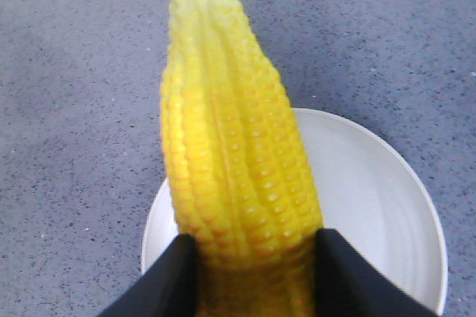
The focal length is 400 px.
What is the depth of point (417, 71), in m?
0.309
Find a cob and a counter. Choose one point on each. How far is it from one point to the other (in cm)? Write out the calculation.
Cob: at (234, 174), depth ≈ 10.7 cm
Counter: at (82, 100), depth ≈ 36.0 cm
Gap across the image ≈ 15.7 cm
Depth gap = 36.0 - 10.7 = 25.3 cm
Distance = √(gap across the image² + depth gap²) = √(15.7² + 25.3²) = 29.8 cm
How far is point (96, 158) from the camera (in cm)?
34.3
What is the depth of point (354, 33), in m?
0.335
